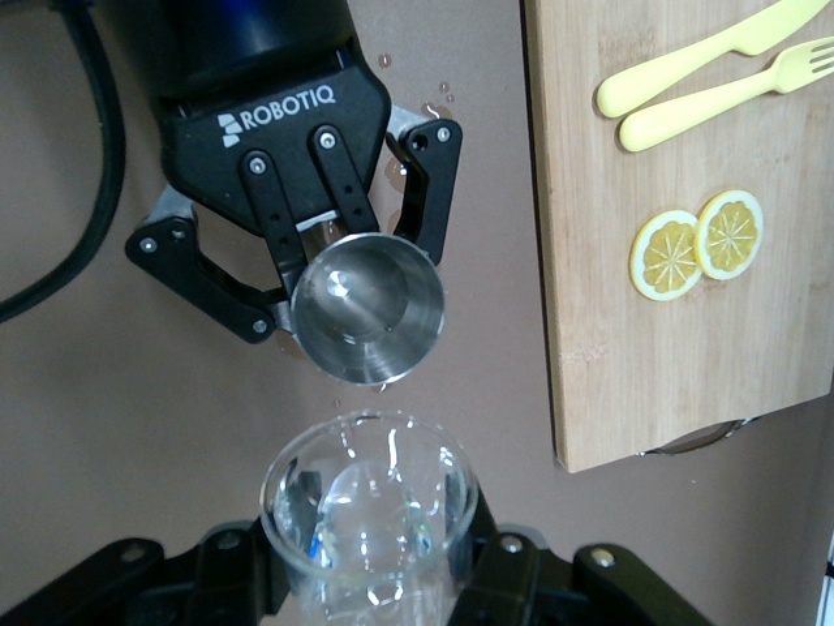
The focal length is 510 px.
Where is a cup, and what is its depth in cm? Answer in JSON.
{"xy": [369, 496], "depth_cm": 14.3}
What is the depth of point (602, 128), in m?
0.291
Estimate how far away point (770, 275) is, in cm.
35.3
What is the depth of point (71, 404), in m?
0.281
